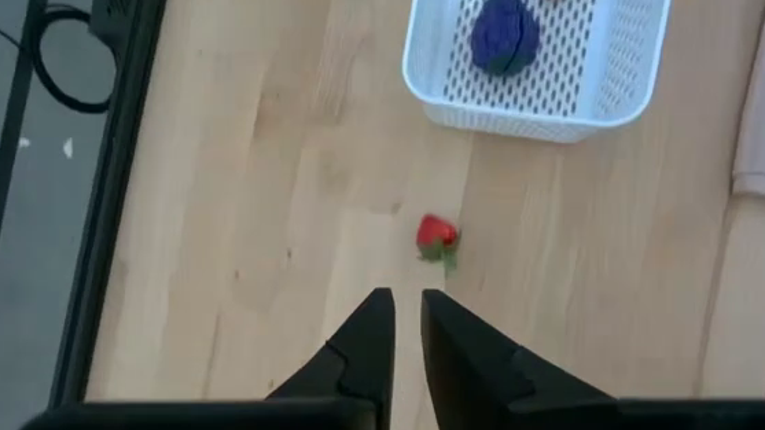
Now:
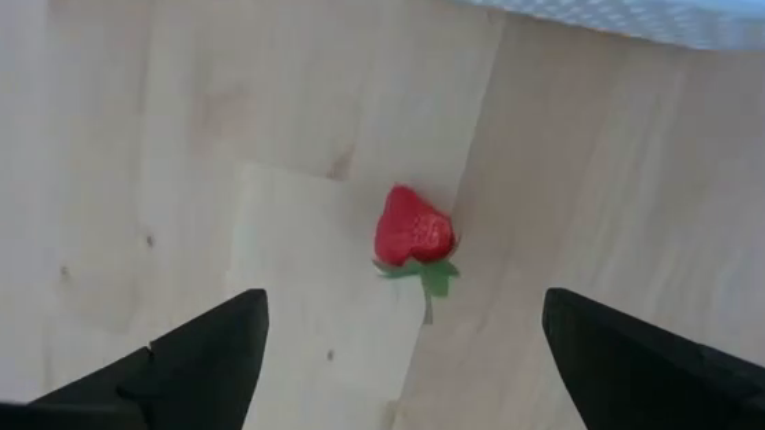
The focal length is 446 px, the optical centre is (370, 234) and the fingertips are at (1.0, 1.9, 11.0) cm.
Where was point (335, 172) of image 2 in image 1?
[392, 211]
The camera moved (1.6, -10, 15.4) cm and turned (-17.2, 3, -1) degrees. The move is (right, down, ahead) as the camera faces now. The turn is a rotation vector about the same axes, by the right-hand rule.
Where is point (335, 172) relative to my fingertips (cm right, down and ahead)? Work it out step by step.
In image 1: (392, 211)
Lens distortion: small
Without the rotation = (392, 211) rotated by (17.2, -3, 1) degrees = (371, 71)
Disparity in y = 71 - 172 = -101 px
Pixels from centre = 71 - 234 = -163 px
Depth = (focal length * move down - pixels from centre * move ahead) / disparity = (446 * (-10) - (-163) * 15.4) / (-101) = (-4460 - (-2510.2)) / (-101) = -1949.8 / (-101) = 19.3 cm
Right of the camera = (x - centre x) * depth / focal length = (335 - 370) * 19.3 / 446 = -1.5 cm
Down from the camera = (y - centre y) * depth / focal length = (172 - 234) * 19.3 / 446 = -2.7 cm
Offset = (right, down, depth) - fingertips = (-1.5, -2.7, 19.3) - (1.0, 1.9, 11.0) = (-2.5, -4.6, 8.3) cm
Is that point where the fingertips would close? no
